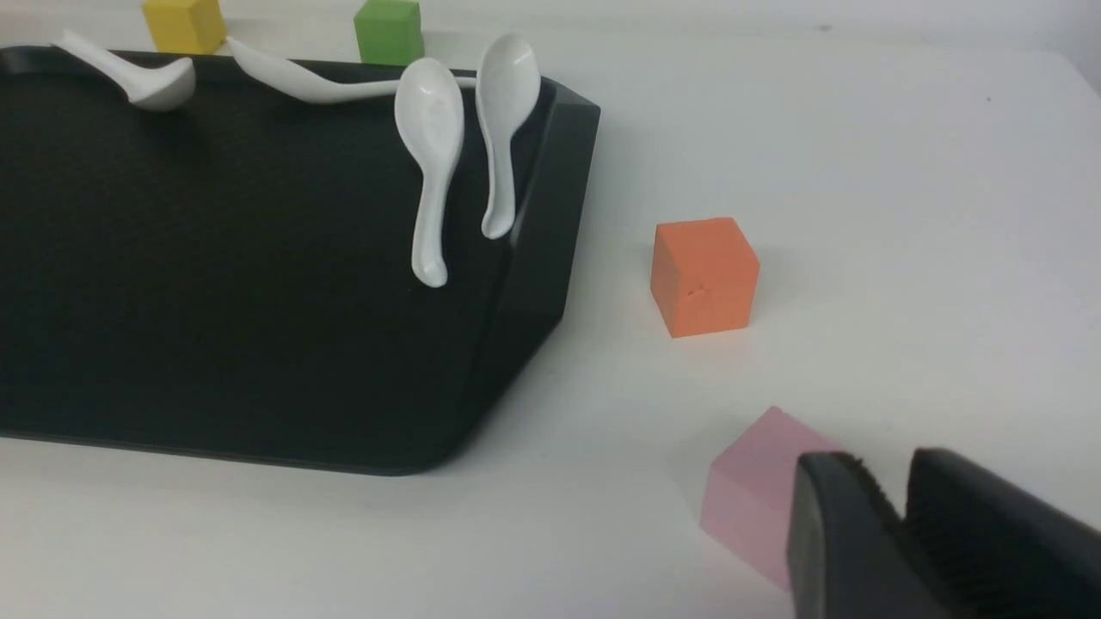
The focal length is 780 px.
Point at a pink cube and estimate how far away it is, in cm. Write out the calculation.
Location: (751, 478)
Opposite edges: (739, 557), (790, 416)
Size in the image = sqrt((790 - 739)^2 + (557 - 416)^2) = 150 px
Real size: about 4.9 cm
Distance from the camera = focal length * real size / size in the image = 780 * 4.9 / 150 = 25.5 cm
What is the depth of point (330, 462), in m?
0.284
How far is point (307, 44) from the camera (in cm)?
55.8
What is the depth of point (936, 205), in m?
0.412
